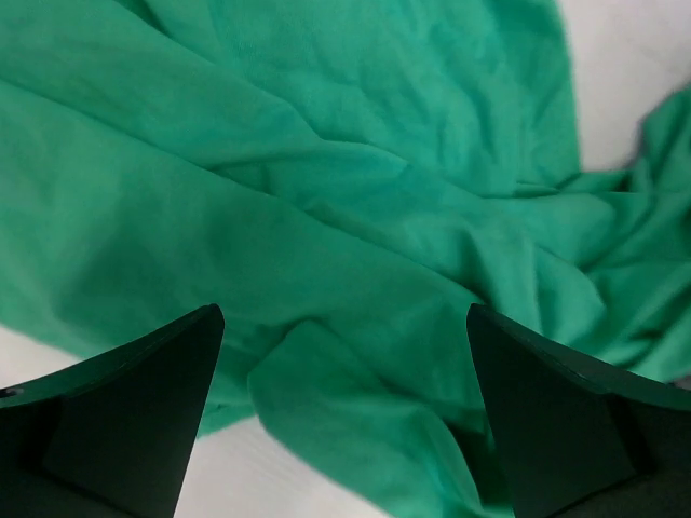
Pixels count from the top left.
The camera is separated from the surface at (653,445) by 6.0 cm.
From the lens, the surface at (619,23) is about 19.4 cm away.
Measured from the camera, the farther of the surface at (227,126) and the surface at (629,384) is the surface at (227,126).
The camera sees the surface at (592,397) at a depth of 7.5 cm.
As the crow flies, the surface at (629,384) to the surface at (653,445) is 2.2 cm.
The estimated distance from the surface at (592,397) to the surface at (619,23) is 19.9 cm.
